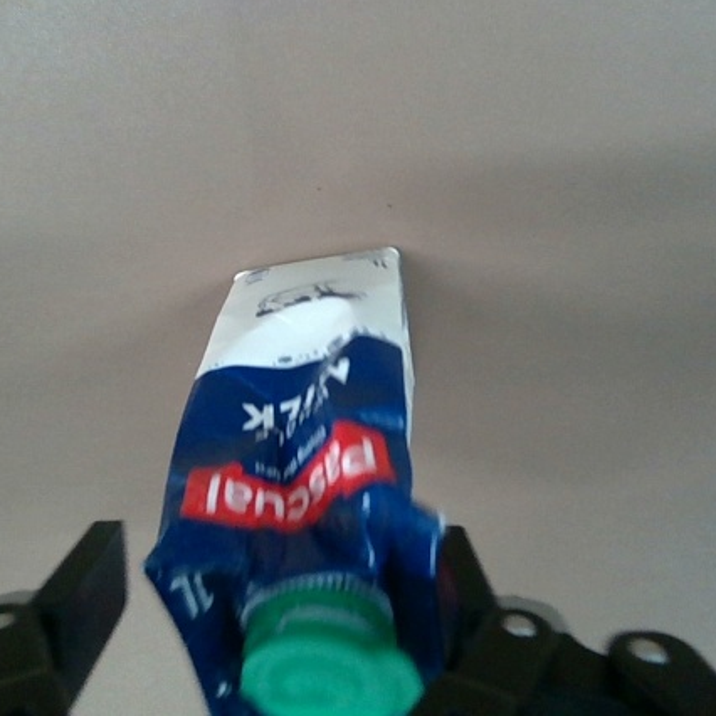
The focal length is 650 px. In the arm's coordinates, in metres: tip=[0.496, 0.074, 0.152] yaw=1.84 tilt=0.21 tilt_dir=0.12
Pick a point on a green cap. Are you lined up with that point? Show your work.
Green cap: at (331, 668)
Where the gripper would land: (284, 551)
Error right in the image: about 0.013 m
Error up in the image: about 0.009 m, after correcting for the viewing angle (in raw pixels, the point is below the landing spot)
Image right, in the arm's axes = (cos(yaw), sin(yaw)) = (cos(1.84), sin(1.84)) = (-0.266, 0.964)
Image up, in the arm's axes = (-sin(yaw), cos(yaw)) = (-0.964, -0.266)
Move = error right * image right + error up * image up = 0.013 * (-0.266, 0.964) + 0.009 * (-0.964, -0.266) = (-0.012, 0.010) m
New position = tip + move = (0.496, 0.074) + (-0.012, 0.010) = (0.484, 0.084) m
Distance to move = sqrt((-0.012)^2 + 0.010^2) = 0.016 m
Lined up (within 0.02 m)? 0.016 < 0.02, so yes
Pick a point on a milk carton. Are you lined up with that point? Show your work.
Milk carton: at (306, 463)
Where the gripper would land: (284, 551)
Error right in the image: about 0.007 m
Error up in the image: about 0.030 m
Image right, in the arm's axes = (cos(yaw), sin(yaw)) = (cos(1.84), sin(1.84)) = (-0.266, 0.964)
Image up, in the arm's axes = (-sin(yaw), cos(yaw)) = (-0.964, -0.266)
Move = error right * image right + error up * image up = 0.007 * (-0.266, 0.964) + 0.030 * (-0.964, -0.266) = (-0.031, -0.001) m
New position = tip + move = (0.496, 0.074) + (-0.031, -0.001) = (0.465, 0.073) m
Distance to move = sqrt((-0.031)^2 + (-0.001)^2) = 0.031 m
Lined up (within 0.02 m)? 0.031 >= 0.02, so no
